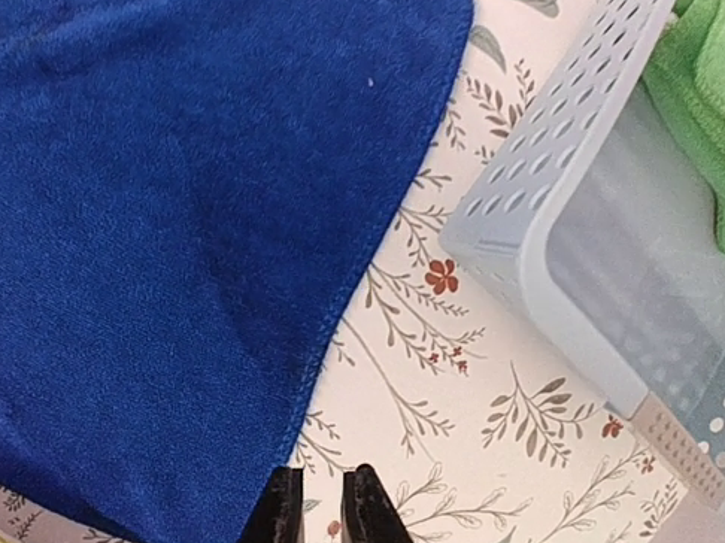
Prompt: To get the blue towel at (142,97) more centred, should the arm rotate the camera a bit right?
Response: No

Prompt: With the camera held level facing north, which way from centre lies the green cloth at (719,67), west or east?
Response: East

